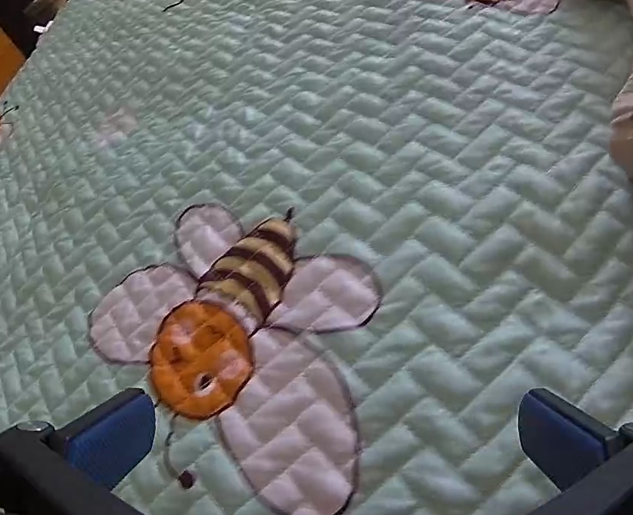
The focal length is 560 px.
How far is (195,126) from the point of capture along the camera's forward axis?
0.385 metres

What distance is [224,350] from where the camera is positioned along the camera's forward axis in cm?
25.4

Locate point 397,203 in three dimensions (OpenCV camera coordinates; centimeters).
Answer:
(3.8, -2.6, 26.7)

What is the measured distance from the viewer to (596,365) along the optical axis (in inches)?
7.26

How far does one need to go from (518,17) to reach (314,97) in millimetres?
140

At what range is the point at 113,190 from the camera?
37.8 cm

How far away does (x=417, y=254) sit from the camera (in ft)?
0.800

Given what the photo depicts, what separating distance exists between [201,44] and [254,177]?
0.679ft

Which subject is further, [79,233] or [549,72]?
[79,233]

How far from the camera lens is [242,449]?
0.219 metres

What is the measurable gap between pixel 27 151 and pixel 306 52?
29.7cm

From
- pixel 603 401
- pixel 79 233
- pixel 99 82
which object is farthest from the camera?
pixel 99 82

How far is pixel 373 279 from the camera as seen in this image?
0.805ft

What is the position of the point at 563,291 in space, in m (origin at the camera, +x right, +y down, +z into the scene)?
(0.096, 0.013, 0.206)

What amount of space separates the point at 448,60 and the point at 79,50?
18.52 inches

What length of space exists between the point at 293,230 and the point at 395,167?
0.199 ft

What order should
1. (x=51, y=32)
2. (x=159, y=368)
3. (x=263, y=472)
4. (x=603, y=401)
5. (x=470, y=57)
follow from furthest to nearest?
(x=51, y=32) > (x=470, y=57) > (x=159, y=368) > (x=263, y=472) > (x=603, y=401)

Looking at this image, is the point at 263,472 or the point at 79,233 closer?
the point at 263,472

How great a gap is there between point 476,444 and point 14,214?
414mm

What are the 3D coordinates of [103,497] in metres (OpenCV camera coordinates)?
(-0.032, 0.035, 0.074)

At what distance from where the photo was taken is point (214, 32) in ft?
1.530

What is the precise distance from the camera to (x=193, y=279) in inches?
11.47

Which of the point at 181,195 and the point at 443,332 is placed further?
the point at 181,195
